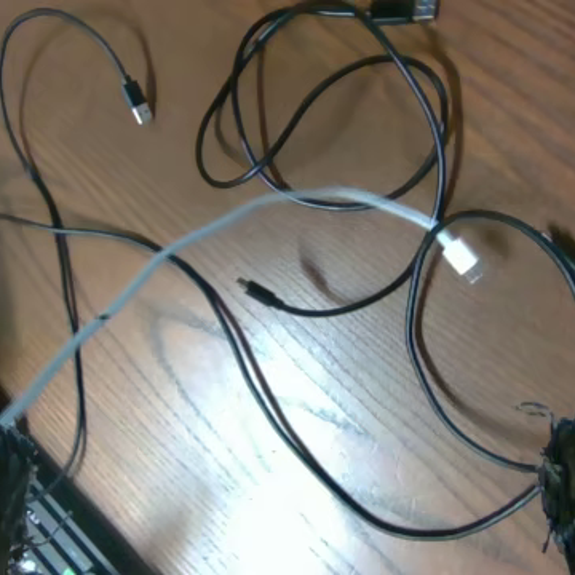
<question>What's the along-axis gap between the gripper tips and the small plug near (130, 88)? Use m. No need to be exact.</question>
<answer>0.33</answer>
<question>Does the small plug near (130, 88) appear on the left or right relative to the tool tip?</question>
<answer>left</answer>
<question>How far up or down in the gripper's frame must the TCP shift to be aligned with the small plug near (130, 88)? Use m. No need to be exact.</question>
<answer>up 0.04</answer>
